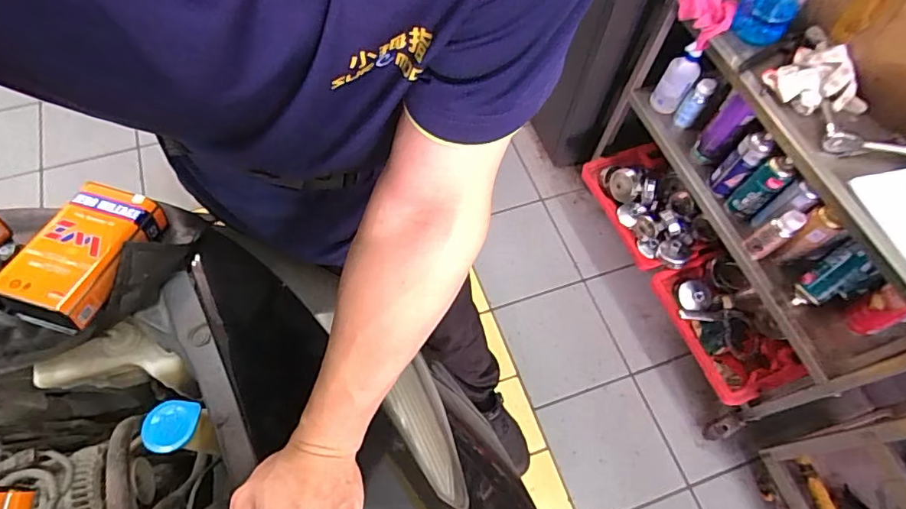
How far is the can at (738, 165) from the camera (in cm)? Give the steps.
Endpoints: (712, 190), (770, 134)
Real span ~ 17.7 cm
Span in pixels = sqrt((770 - 712)**2 + (190 - 134)**2) = 81 px
Focal length ~ 530 px
Distance = focal length * real span / span in pixels = 530 * 17.7 / 81 = 115.8 cm
